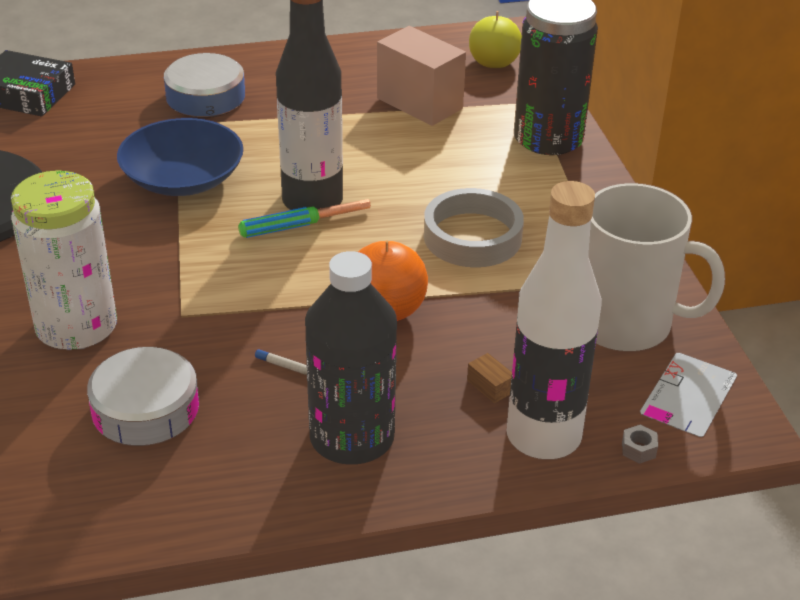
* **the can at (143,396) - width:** 0.3 ft
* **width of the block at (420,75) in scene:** 0.3 ft
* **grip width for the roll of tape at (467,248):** 0.3 ft
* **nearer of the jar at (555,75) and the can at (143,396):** the can
